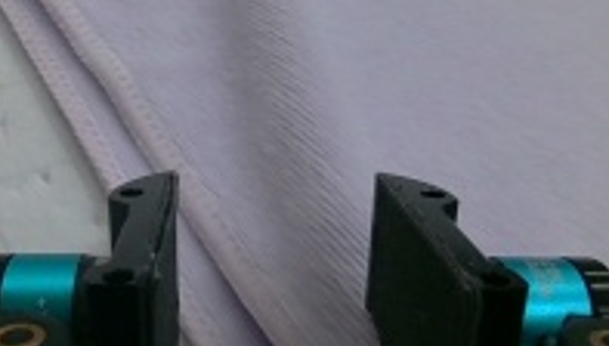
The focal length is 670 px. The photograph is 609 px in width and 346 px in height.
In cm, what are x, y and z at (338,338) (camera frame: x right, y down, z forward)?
(0.5, 2.8, 11.5)

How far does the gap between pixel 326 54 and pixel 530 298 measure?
0.112 m

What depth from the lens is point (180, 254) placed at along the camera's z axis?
119 millimetres

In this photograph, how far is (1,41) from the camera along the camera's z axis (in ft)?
0.489

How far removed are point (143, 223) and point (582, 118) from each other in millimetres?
168

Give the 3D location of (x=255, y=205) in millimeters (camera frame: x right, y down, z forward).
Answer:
(-10, 7, 136)

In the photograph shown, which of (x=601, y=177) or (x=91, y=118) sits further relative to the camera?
(x=601, y=177)

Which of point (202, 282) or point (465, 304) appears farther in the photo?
point (202, 282)

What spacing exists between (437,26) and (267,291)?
0.126 m

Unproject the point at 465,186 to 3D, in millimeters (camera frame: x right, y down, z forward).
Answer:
(39, 4, 176)

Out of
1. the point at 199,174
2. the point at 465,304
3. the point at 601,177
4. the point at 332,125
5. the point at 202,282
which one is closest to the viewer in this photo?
the point at 465,304

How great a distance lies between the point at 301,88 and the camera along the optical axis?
0.547 ft

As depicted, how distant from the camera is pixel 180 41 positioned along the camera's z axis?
0.167 meters

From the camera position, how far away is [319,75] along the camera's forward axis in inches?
6.79

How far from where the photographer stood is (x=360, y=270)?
13.2cm

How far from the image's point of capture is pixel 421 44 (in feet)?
0.674

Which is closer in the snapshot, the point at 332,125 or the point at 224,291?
the point at 224,291

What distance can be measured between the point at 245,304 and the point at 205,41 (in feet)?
0.260

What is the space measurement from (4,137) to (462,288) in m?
0.099

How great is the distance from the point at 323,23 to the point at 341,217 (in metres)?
0.071

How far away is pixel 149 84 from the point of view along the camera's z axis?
0.501 feet

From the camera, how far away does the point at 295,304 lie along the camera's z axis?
0.386ft

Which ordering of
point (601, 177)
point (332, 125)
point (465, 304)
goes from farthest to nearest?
1. point (601, 177)
2. point (332, 125)
3. point (465, 304)
